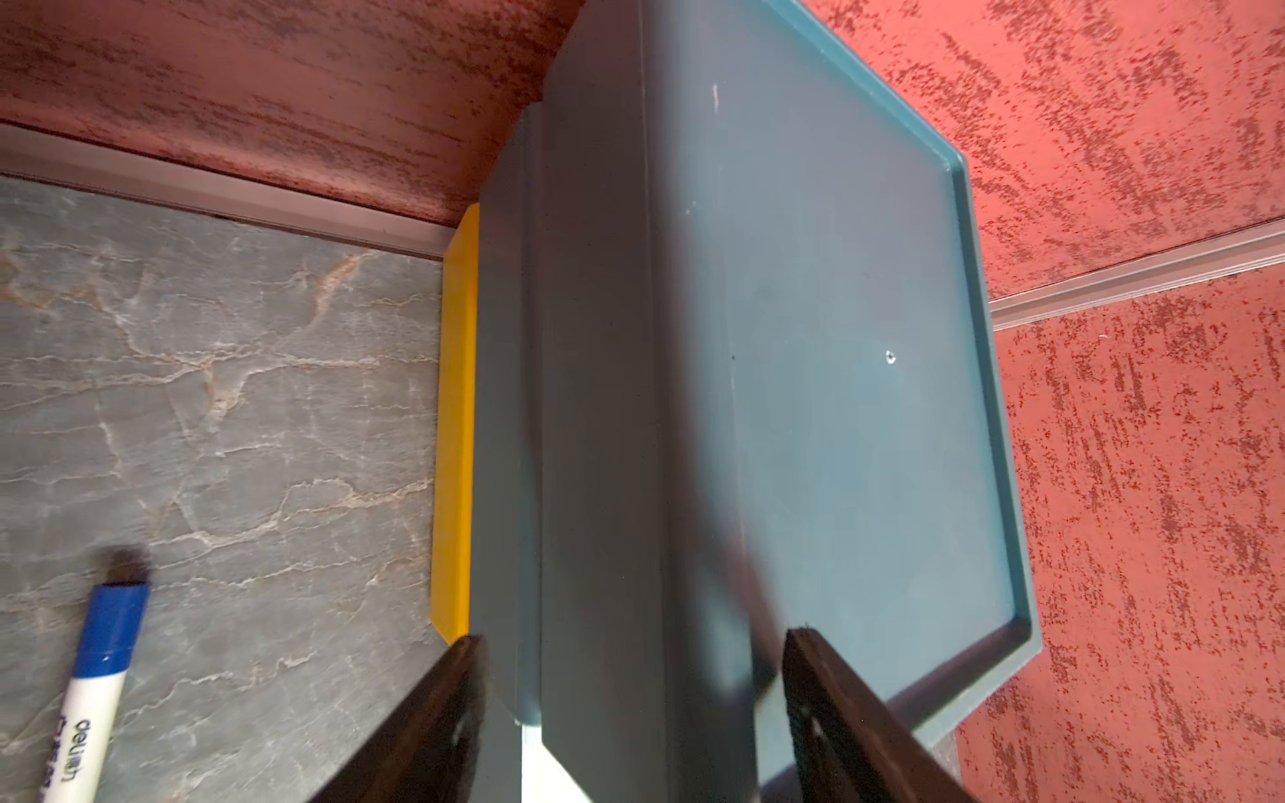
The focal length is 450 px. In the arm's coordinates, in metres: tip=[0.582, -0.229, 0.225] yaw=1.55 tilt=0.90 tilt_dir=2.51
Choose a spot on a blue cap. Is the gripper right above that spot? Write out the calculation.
Blue cap: at (118, 600)
Where the gripper would land: (638, 653)
Error right in the image ≈ -0.117 m
Error up in the image ≈ -0.004 m
Image right, in the arm's axes = (cos(yaw), sin(yaw)) = (cos(1.55), sin(1.55)) = (0.021, 1.000)
Image up, in the arm's axes = (-sin(yaw), cos(yaw)) = (-1.000, 0.021)
Move = error right × image right + error up × image up = -0.117 × (0.021, 1.000) + (-0.004) × (-1.000, 0.021) = (0.002, -0.117) m
New position = tip + move = (0.582, -0.229) + (0.002, -0.117) = (0.584, -0.346) m
Distance to move = √(0.002² + (-0.117)²) = 0.117 m
Lined up (within 0.02 m)? 0.117 ≥ 0.02, so no
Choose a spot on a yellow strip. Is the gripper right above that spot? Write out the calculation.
Yellow strip: at (457, 369)
Where the gripper would land: (638, 653)
Error right in the image ≈ -0.006 m
Error up in the image ≈ 0.093 m
Image right, in the arm's axes = (cos(yaw), sin(yaw)) = (cos(1.55), sin(1.55)) = (0.021, 1.000)
Image up, in the arm's axes = (-sin(yaw), cos(yaw)) = (-1.000, 0.021)
Move = error right × image right + error up × image up = -0.006 × (0.021, 1.000) + 0.093 × (-1.000, 0.021) = (-0.093, -0.004) m
New position = tip + move = (0.582, -0.229) + (-0.093, -0.004) = (0.489, -0.233) m
Distance to move = √((-0.093)² + (-0.004)²) = 0.093 m
Lined up (within 0.02 m)? 0.093 ≥ 0.02, so no
